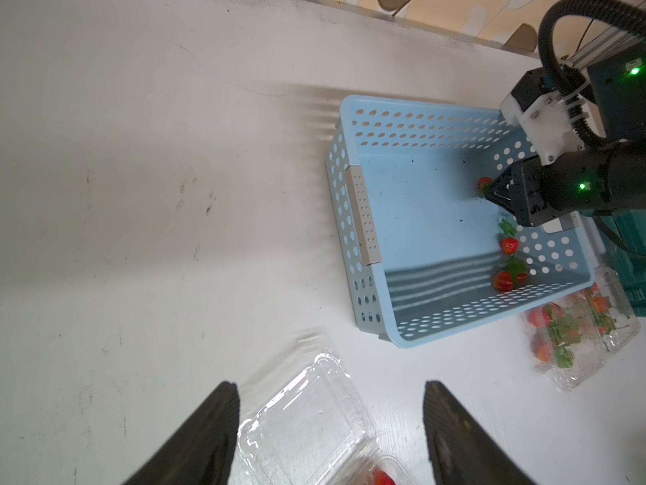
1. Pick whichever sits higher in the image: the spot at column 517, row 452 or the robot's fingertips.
The robot's fingertips
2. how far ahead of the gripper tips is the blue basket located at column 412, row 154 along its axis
About 0.312 metres
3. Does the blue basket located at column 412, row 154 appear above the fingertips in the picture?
Yes
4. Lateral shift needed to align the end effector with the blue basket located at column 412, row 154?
0.108 metres to the right
